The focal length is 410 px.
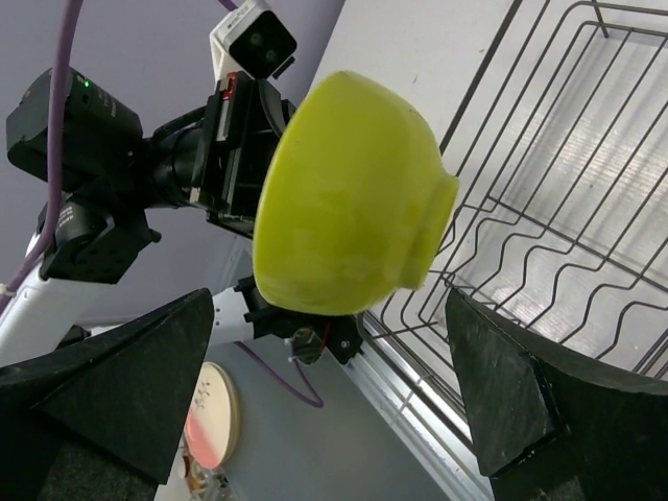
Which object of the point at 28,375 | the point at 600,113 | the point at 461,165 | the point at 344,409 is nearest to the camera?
the point at 28,375

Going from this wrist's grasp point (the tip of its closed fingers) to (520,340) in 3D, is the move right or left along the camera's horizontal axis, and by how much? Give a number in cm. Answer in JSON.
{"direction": "right", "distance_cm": 4.7}

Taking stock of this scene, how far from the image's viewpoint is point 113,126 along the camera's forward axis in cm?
26.5

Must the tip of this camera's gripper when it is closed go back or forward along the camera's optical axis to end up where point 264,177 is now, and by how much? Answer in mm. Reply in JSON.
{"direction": "forward", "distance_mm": 120}

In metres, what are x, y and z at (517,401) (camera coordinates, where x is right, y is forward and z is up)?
(0.038, 0.088, -0.033)

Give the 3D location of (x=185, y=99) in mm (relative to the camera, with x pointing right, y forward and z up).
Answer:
(-253, 657, 240)

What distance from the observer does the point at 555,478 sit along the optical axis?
7.3cm

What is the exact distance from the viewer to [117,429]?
0.088 m

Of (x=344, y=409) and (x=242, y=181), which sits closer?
(x=242, y=181)

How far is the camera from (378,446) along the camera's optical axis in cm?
57.3

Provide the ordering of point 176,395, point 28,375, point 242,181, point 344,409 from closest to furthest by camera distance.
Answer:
1. point 28,375
2. point 176,395
3. point 242,181
4. point 344,409

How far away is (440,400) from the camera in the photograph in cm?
50.9

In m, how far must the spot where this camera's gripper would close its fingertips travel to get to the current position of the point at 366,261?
0.020

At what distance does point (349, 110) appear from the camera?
146 mm

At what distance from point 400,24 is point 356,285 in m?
0.558

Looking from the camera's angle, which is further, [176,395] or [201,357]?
[201,357]

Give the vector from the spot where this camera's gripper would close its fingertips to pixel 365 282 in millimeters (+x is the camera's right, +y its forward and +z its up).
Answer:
(15, 11, 5)

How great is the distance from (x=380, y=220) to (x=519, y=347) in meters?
0.070

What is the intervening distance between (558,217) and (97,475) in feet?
1.465

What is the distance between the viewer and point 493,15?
492 mm

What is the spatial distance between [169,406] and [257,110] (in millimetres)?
206

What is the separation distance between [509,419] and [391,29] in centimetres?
63.0

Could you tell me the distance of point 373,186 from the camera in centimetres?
14.5

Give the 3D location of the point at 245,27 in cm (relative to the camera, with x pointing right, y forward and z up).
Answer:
(-6.4, 27.0, 14.7)

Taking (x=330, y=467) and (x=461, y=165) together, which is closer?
(x=461, y=165)

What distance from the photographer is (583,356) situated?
8.6 cm

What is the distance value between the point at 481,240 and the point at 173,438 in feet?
1.409
